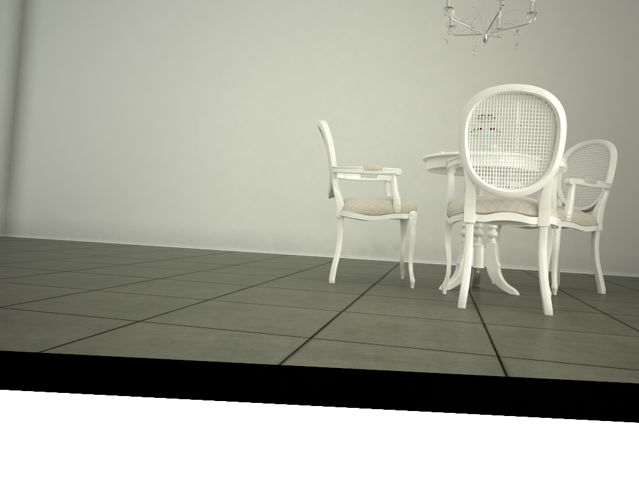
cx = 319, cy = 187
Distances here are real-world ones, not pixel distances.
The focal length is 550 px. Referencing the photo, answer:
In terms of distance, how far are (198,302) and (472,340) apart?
3.86 feet

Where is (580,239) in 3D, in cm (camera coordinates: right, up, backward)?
(260, -52, -549)

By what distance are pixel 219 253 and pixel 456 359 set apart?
435 cm

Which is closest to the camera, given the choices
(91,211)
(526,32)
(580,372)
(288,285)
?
(580,372)

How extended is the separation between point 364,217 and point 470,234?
0.86m

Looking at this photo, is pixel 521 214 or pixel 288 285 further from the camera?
pixel 288 285

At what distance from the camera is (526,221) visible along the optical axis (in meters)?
2.63

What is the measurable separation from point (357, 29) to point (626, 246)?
141 inches

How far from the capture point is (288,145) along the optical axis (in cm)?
621

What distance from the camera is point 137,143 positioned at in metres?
6.62

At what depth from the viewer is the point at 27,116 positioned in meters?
6.99

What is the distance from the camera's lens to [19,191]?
6937 mm

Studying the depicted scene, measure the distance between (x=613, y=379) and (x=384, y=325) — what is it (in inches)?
32.5

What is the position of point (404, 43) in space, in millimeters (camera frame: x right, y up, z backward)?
(930, 1574, -6013)

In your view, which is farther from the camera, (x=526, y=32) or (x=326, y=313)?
(x=526, y=32)

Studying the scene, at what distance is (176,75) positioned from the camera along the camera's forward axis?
21.6ft

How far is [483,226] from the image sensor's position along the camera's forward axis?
5.70 metres

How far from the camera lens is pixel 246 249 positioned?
6.23 m

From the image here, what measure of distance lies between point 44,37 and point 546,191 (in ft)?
21.8

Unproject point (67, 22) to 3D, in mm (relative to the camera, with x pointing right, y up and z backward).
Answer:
(-3191, 2083, -6964)

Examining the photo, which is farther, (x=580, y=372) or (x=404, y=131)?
(x=404, y=131)

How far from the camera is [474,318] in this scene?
236cm

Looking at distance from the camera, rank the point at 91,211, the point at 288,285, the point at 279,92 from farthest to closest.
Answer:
the point at 91,211 → the point at 279,92 → the point at 288,285
